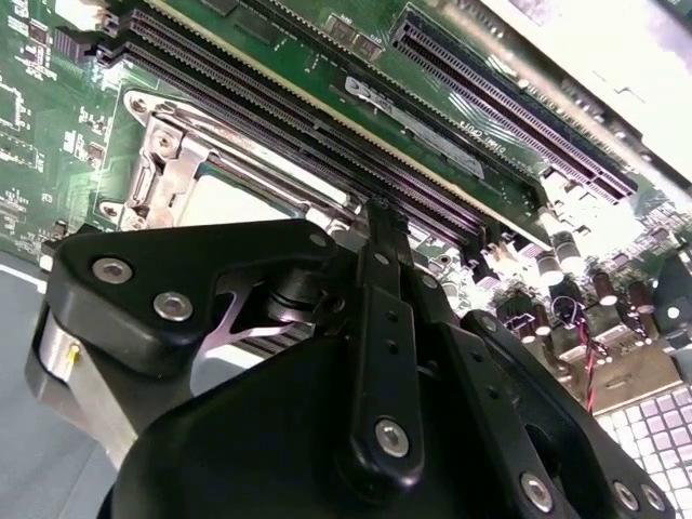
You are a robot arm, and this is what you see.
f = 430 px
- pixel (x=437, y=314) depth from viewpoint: 108 mm
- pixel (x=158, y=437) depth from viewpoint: 56 mm
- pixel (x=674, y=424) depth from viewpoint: 151 mm
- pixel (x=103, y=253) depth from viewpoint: 76 mm
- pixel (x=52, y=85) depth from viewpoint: 141 mm
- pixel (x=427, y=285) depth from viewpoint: 122 mm
